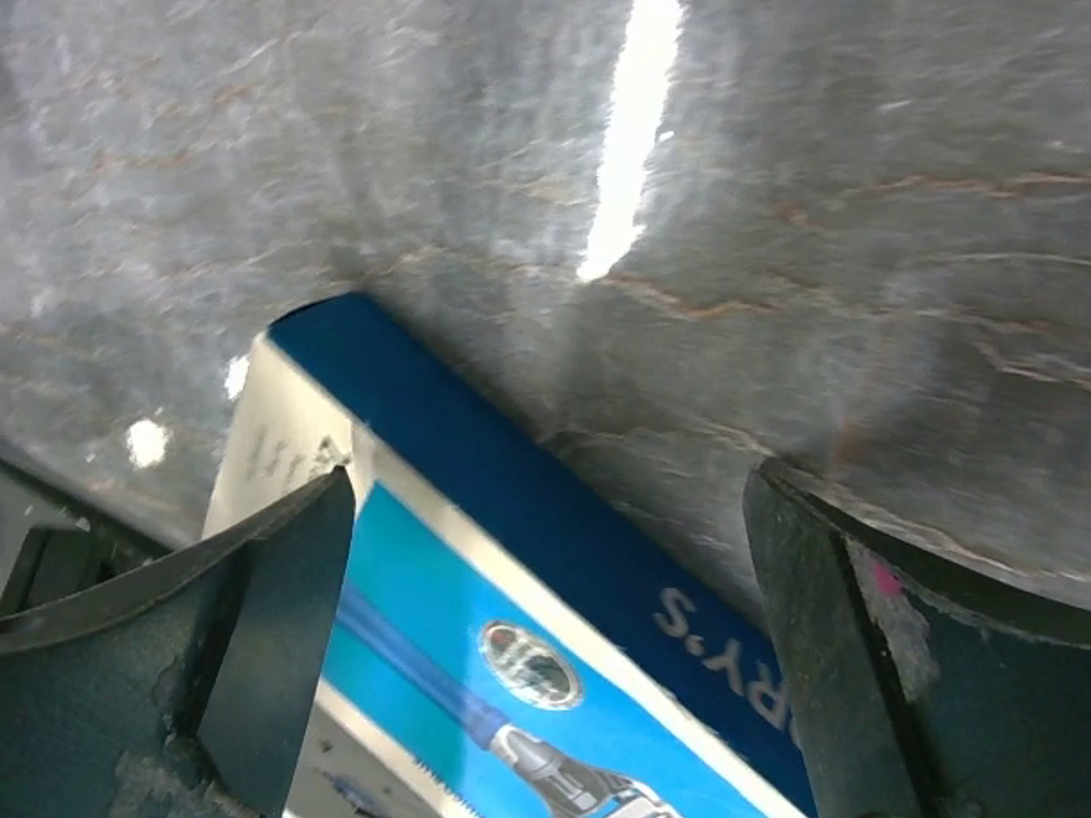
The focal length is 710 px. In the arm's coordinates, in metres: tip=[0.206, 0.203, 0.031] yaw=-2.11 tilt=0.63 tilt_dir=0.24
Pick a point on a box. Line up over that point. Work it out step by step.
Box: at (531, 667)
Going straight down, the gripper lands at: (592, 443)
Gap right in the image ~ -0.001 m
Gap up in the image ~ -0.045 m
Image right, in the arm's axes = (cos(yaw), sin(yaw)) = (cos(-2.11), sin(-2.11)) = (-0.513, -0.858)
Image up, in the arm's axes = (-sin(yaw), cos(yaw)) = (0.858, -0.513)
Move = gap right * image right + gap up * image up = -0.001 * (-0.513, -0.858) + (-0.045) * (0.858, -0.513) = (-0.038, 0.024) m
Target = tip + move = (0.206, 0.203) + (-0.038, 0.024) = (0.168, 0.227) m
Distance to move = sqrt((-0.038)**2 + 0.024**2) = 0.045 m
Lined up already (within 0.02 m)? 0.045 >= 0.02, so no
